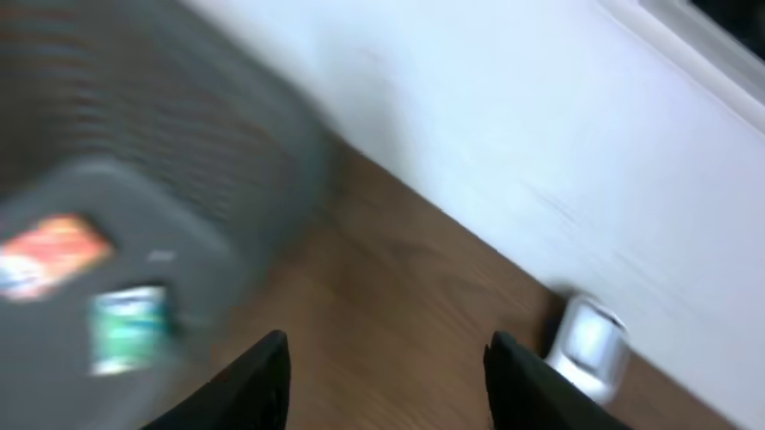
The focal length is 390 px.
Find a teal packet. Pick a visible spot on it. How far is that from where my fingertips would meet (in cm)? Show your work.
Where the fingertips would meet: pixel (381, 353), depth ≈ 9.5 cm
Teal packet: pixel (128, 324), depth ≈ 35.7 cm
Forward = object depth - fingertip depth = 35.7 - 9.5 = 26.2 cm
Right of the fingertips ≈ -23.8 cm
Down from the fingertips ≈ 6.7 cm
Total distance = sqrt(forward^2 + right^2 + down^2) = sqrt(26.2^2 + (-23.8)^2 + 6.7^2) = 36.0 cm
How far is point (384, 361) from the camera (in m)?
0.492
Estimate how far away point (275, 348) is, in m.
0.087
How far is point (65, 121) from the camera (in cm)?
36.5
